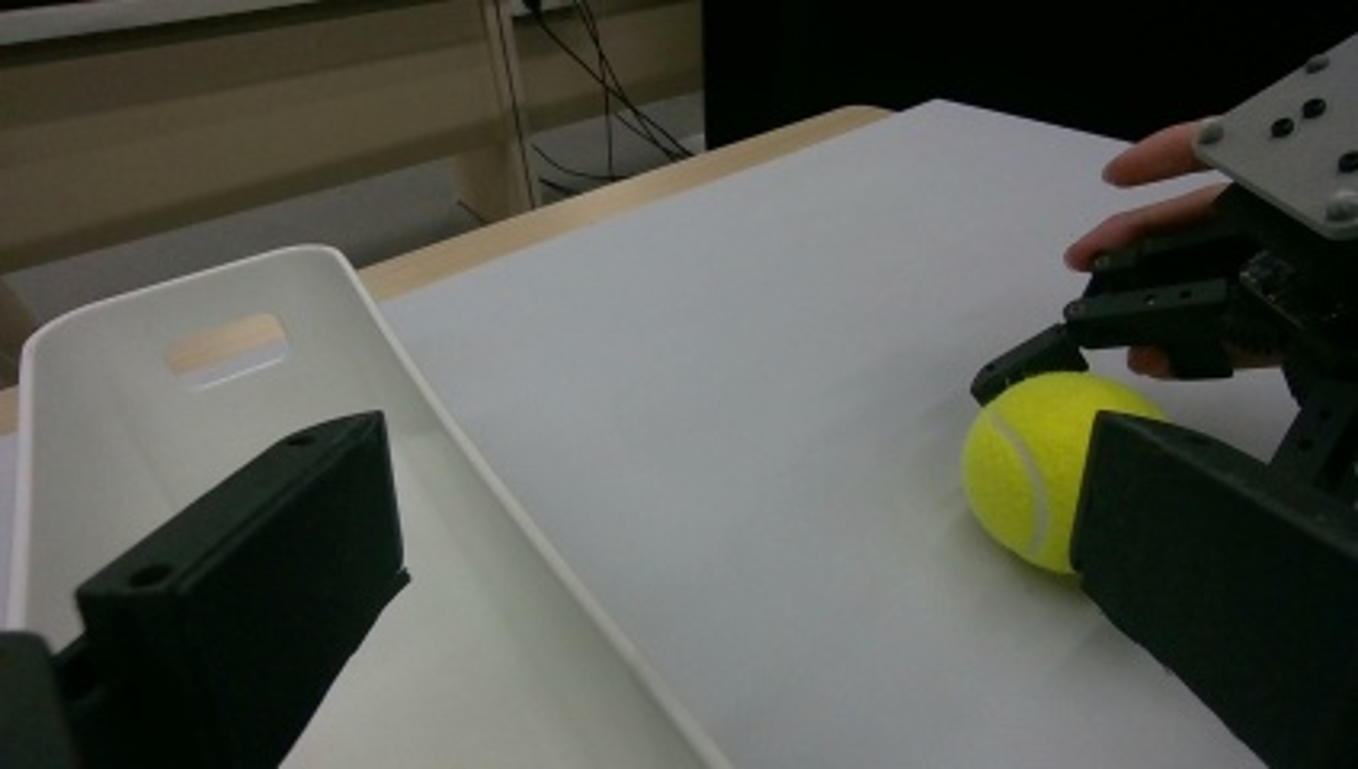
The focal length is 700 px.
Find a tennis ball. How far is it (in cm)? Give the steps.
Location: (1026, 450)
Edge pixels: (996, 539), (1094, 377)
Apparent size = sqrt((1094 - 996)**2 + (539 - 377)**2) = 189 px
Real size ~ 6.4 cm
Depth = focal length * real size / apparent size = 700 * 6.4 / 189 = 23.7 cm
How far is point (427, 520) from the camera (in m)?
0.277
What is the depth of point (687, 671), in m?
0.223
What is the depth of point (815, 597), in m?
0.243
